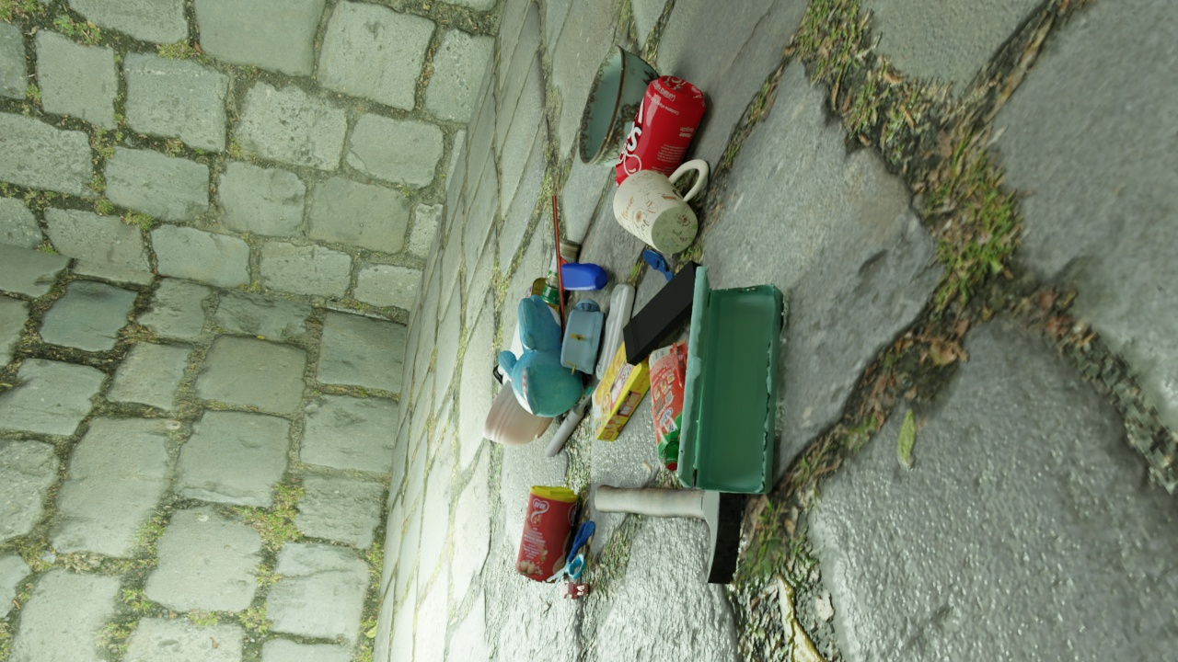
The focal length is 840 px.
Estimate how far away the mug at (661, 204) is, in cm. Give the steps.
Opposite edges: (617, 187), (704, 187)
Real span across the line of sight ≈ 10.2 cm
Apparent span = 704 - 617 = 87 px
Distance = focal length * real span / apparent span = 840 * 10.2 / 87 = 98.5 cm
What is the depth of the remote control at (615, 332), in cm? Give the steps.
Opposite edges: (621, 284), (600, 380)
Real span across the line of sight ≈ 13.3 cm
Apparent span = sqrt((621 - 600)^2 + (380 - 284)^2) = 98 px
Distance = focal length * real span / apparent span = 840 * 13.3 / 98 = 114.0 cm
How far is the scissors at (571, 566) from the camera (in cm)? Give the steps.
Opposite edges: (593, 520), (553, 584)
Real span across the line of sight ≈ 9.7 cm
Apparent span = sqrt((593 - 553)^2 + (584 - 520)^2) = 75 px
Distance = focal length * real span / apparent span = 840 * 9.7 / 75 = 108.6 cm
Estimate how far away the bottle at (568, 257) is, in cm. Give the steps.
Opposite edges: (572, 240), (545, 302)
Real span across the line of sight ≈ 11.3 cm
Apparent span = sqrt((572 - 545)^2 + (302 - 240)^2) = 68 px
Distance = focal length * real span / apparent span = 840 * 11.3 / 68 = 139.6 cm
